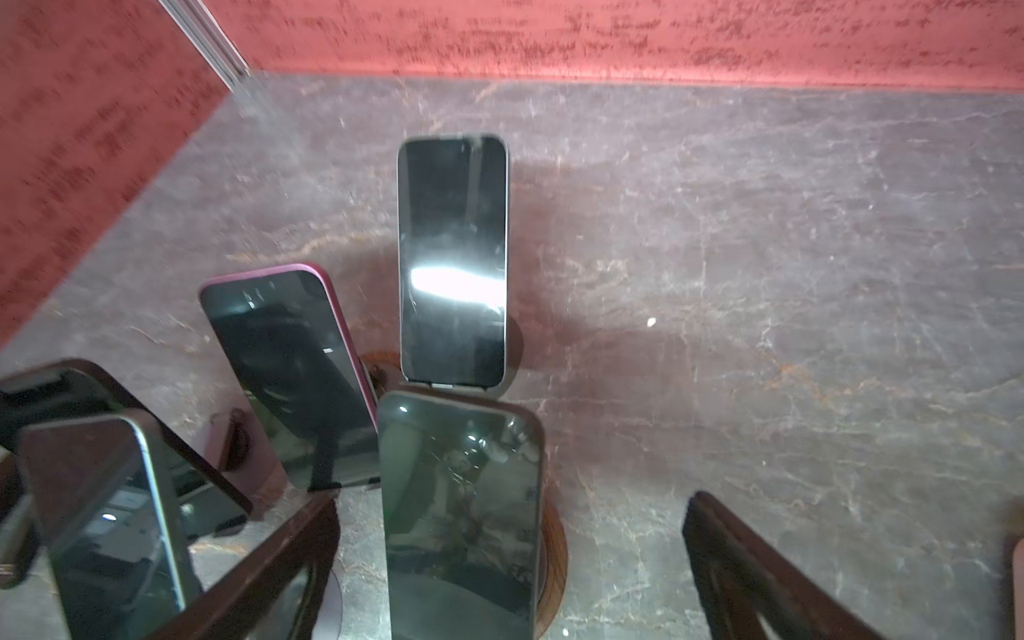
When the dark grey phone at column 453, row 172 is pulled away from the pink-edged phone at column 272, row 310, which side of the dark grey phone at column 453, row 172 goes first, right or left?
right

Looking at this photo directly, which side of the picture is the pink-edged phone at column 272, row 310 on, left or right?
left

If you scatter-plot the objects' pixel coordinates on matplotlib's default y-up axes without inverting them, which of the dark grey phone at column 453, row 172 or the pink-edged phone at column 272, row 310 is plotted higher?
the pink-edged phone

